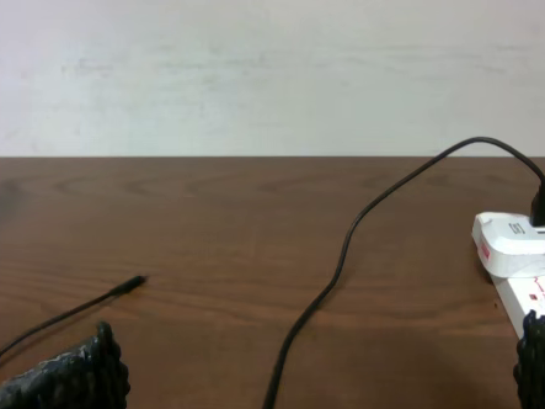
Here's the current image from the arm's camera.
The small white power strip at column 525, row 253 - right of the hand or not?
yes
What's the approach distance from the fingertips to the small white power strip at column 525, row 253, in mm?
roughly 202mm
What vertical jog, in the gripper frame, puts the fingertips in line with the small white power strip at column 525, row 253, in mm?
82mm down
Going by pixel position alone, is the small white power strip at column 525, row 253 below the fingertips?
no
